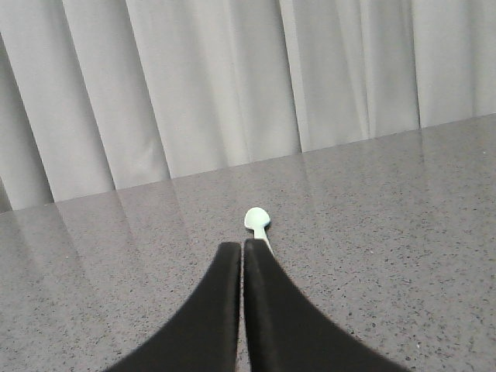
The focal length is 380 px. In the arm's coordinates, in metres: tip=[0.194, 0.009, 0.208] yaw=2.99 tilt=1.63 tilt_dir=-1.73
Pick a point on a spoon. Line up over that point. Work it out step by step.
Spoon: pixel (257, 218)
Spot straight below the gripper: below the image
Offset right in the image ≈ 0.002 m
Offset up in the image ≈ 0.332 m
Image right, in the arm's axes = (cos(yaw), sin(yaw)) = (cos(2.99), sin(2.99)) = (-0.989, 0.151)
Image up, in the arm's axes = (-sin(yaw), cos(yaw)) = (-0.151, -0.989)
Move = offset right × image right + offset up × image up = 0.002 × (-0.989, 0.151) + 0.332 × (-0.151, -0.989) = (-0.052, -0.328) m
Target = tip + move = (0.194, 0.009) + (-0.052, -0.328) = (0.142, -0.319) m
Length of the move = √((-0.052)² + (-0.328)²) = 0.332 m
Lined up before moving (within 0.02 m)? 0.332 ≥ 0.02, so no
